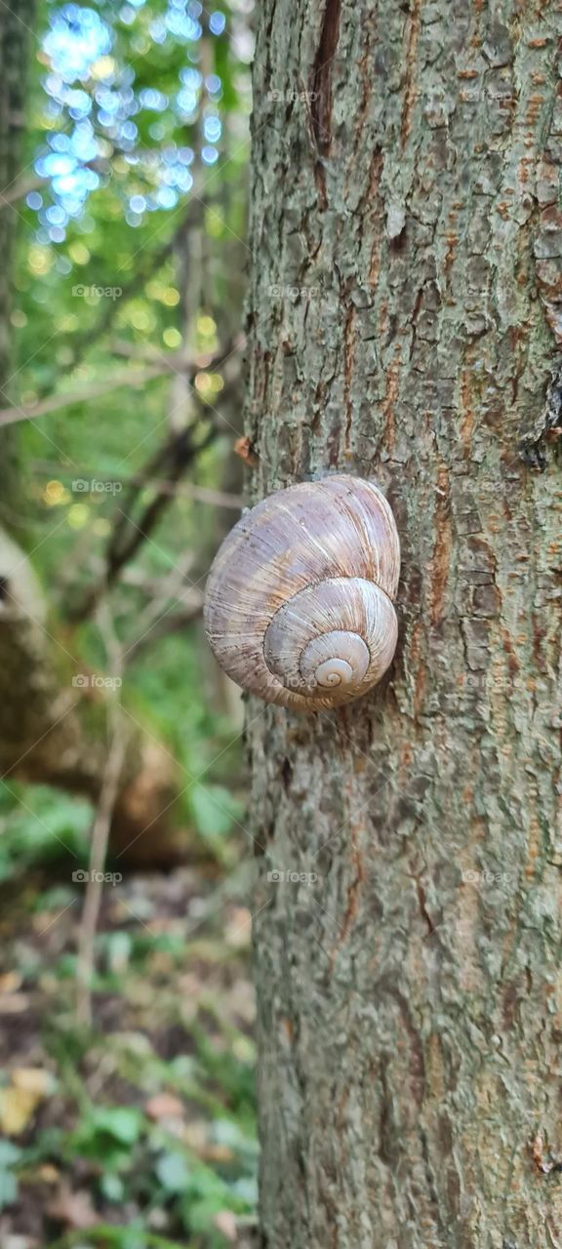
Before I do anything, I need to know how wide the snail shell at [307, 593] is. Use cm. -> About 4.0 centimeters.
